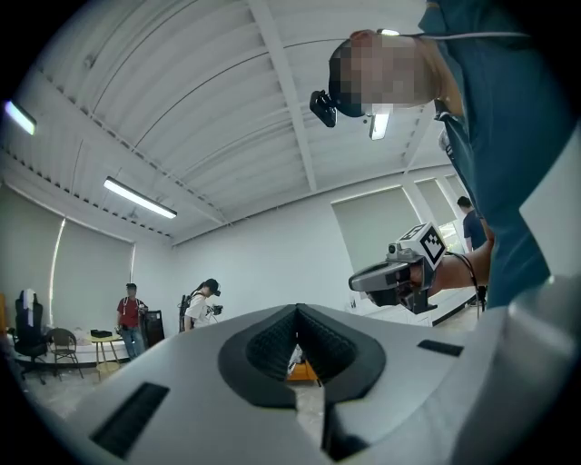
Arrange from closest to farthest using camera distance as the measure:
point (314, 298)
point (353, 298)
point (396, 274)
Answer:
point (396, 274) → point (353, 298) → point (314, 298)

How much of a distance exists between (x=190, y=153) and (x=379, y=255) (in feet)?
9.86

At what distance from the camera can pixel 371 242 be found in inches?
80.65

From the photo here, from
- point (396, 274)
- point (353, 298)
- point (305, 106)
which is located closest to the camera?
point (396, 274)

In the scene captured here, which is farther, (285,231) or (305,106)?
(285,231)

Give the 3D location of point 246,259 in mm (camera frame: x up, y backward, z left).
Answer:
(-455, -2368, 818)

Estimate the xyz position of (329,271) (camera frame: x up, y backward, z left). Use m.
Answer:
(-0.554, -1.964, -0.553)

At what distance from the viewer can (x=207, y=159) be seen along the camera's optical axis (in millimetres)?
1440

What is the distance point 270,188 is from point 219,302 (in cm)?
229.8

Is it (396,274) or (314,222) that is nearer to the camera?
(396,274)

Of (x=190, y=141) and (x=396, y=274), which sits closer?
(x=396, y=274)

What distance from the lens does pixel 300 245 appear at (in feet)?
7.22

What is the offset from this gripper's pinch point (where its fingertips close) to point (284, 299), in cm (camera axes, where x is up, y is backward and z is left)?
(-95.6, -188.2, 12.2)

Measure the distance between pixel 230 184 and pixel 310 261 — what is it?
1.73 meters

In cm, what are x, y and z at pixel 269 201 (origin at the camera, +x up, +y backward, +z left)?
(59.7, -242.1, 41.4)

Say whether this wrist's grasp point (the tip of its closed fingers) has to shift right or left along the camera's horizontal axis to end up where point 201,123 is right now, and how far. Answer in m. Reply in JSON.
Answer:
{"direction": "left", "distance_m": 0.940}

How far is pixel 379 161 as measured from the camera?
6.628 feet

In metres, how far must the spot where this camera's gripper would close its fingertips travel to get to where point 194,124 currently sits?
1.79

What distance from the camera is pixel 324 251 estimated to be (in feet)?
6.80

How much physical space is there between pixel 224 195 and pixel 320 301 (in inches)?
89.89

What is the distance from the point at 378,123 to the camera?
1.04 m

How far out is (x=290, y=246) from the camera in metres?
2.24

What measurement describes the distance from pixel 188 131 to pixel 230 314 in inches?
108.50

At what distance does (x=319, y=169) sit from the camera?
2048 mm

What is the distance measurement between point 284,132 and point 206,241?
2.65 meters

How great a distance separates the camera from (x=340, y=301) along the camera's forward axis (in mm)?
1785

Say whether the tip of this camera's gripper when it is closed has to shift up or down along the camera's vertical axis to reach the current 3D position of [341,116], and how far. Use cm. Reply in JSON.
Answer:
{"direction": "up", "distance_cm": 142.1}
